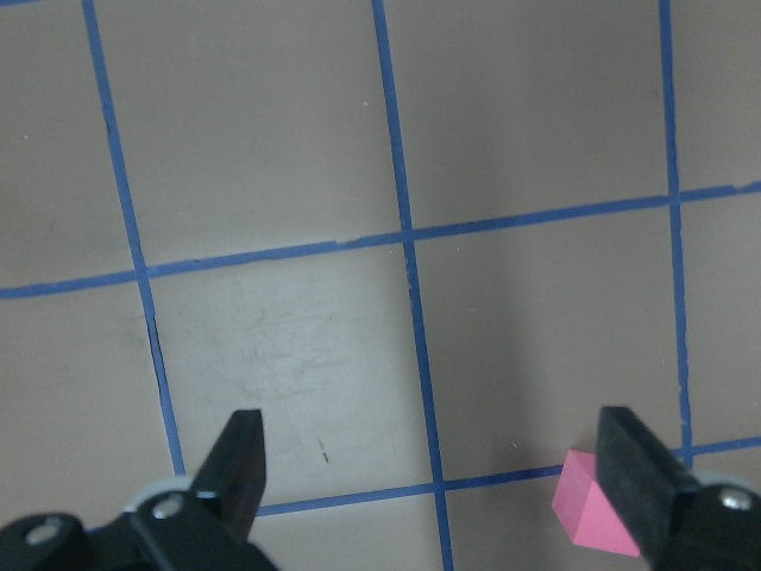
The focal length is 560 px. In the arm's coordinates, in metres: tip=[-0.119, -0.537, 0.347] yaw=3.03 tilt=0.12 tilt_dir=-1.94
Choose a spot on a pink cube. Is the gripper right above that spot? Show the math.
Pink cube: pixel (587, 516)
Going straight down, the gripper lands at: (399, 294)
Error right in the picture ≈ 0.154 m
Error up in the picture ≈ -0.182 m
Picture right, in the arm's axes = (cos(yaw), sin(yaw)) = (cos(3.03), sin(3.03)) = (-0.994, 0.111)
Picture up, in the arm's axes = (-sin(yaw), cos(yaw)) = (-0.111, -0.994)
Move = error right · picture right + error up · picture up = 0.154 · (-0.994, 0.111) + (-0.182) · (-0.111, -0.994) = (-0.133, 0.198) m
Goal = tip + move = (-0.119, -0.537) + (-0.133, 0.198) = (-0.252, -0.339) m
Distance to move = √((-0.133)² + 0.198²) = 0.239 m
Lined up (within 0.02 m)? 0.239 ≥ 0.02, so no
